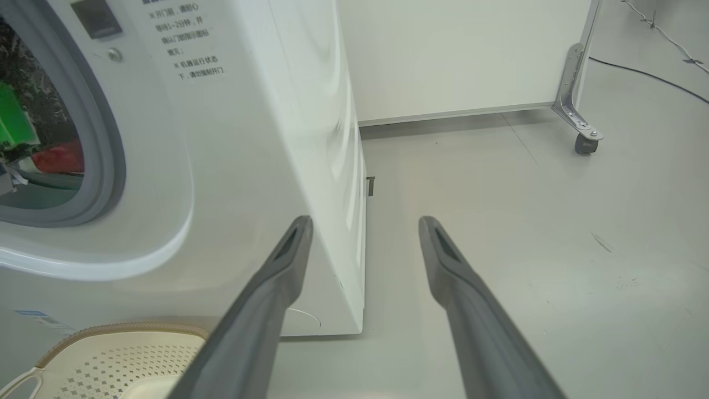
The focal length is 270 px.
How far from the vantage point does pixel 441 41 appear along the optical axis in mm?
643

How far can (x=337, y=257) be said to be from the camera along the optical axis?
28.7 centimetres

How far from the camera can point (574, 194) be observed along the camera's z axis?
556 millimetres

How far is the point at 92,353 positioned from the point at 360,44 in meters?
0.76

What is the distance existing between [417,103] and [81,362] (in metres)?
0.84

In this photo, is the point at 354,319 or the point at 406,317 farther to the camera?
the point at 406,317

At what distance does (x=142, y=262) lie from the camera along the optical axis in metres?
0.29

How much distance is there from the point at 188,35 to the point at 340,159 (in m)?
0.23

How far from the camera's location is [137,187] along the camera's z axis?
23.0cm

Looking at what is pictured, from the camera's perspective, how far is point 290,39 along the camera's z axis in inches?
7.74

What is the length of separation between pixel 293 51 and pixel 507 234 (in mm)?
490

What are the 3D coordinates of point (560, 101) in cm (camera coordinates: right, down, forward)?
(55.9, -26.3, 71.5)

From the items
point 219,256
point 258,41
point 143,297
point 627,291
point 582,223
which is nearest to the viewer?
point 258,41

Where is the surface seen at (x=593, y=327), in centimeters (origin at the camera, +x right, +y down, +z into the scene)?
(34.0, 18.2, 37.0)

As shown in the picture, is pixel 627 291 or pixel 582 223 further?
pixel 582 223

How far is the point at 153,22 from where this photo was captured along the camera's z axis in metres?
0.13

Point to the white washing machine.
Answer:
[248,138]

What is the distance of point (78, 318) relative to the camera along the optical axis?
1.294ft
